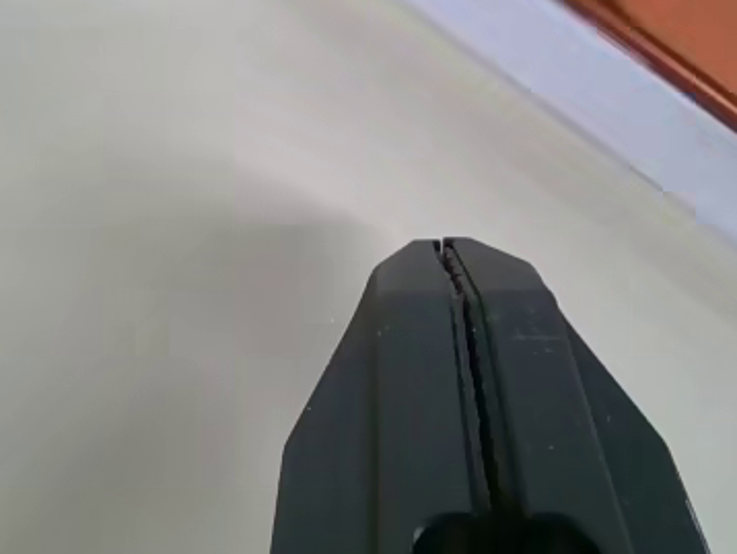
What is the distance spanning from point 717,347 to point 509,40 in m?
0.061

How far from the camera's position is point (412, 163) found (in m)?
0.124

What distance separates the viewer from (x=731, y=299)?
0.459 ft

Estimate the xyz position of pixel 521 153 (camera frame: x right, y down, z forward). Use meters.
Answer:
(0.025, -0.021, 0.134)

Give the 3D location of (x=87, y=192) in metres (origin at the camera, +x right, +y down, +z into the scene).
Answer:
(-0.035, -0.011, 0.102)

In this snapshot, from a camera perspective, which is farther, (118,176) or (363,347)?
(118,176)

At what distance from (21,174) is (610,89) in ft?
0.293

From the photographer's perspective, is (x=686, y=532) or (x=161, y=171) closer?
(x=686, y=532)

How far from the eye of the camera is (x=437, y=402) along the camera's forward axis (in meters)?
0.066

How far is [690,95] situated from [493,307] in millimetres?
72

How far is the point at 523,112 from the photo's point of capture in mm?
136

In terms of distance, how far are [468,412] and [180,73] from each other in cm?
7.1

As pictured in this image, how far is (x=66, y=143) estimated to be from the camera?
10.3cm

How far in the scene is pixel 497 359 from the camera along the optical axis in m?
0.068

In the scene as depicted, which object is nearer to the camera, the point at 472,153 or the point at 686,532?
the point at 686,532

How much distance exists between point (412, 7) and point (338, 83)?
0.022 metres

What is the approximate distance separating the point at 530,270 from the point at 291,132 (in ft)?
0.160

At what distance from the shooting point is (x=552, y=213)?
5.19 inches

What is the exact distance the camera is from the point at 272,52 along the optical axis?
0.396 ft

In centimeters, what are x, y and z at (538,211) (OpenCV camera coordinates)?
(2.7, -1.1, 13.1)

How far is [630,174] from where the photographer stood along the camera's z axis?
14.1cm
